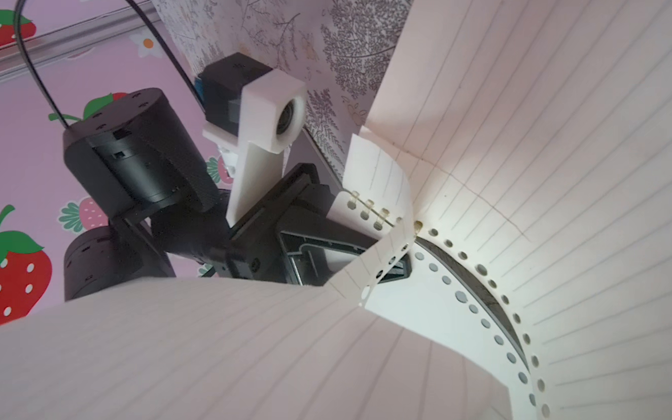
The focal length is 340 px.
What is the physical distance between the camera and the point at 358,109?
243 mm

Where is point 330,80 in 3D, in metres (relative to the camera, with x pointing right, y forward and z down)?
(-0.004, 0.256, -0.091)

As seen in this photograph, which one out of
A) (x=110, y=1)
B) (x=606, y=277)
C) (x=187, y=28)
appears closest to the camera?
(x=606, y=277)

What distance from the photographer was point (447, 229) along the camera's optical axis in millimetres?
176

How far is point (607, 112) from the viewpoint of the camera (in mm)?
100

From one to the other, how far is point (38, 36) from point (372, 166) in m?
0.774

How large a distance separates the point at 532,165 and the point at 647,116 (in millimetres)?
39

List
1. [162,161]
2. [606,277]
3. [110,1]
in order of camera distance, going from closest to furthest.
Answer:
[606,277]
[162,161]
[110,1]

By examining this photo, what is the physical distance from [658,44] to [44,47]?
872 millimetres

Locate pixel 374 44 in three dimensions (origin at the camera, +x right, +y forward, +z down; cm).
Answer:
(2.2, 19.5, -8.9)

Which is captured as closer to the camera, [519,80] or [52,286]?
[519,80]

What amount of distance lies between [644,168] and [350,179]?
4.92 inches

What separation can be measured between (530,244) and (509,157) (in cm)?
3.6

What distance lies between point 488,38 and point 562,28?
0.087 feet

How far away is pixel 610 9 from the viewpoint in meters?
0.091

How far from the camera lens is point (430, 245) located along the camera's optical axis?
0.186 metres

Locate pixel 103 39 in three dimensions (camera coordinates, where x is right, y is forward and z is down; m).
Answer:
(-0.467, 0.701, -0.320)

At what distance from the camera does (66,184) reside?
2.275 ft

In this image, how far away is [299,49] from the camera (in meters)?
0.272

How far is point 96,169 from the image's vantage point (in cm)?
20.1

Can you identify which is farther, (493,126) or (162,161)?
(162,161)

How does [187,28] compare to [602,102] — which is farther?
[187,28]

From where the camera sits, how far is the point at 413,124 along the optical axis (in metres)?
0.170
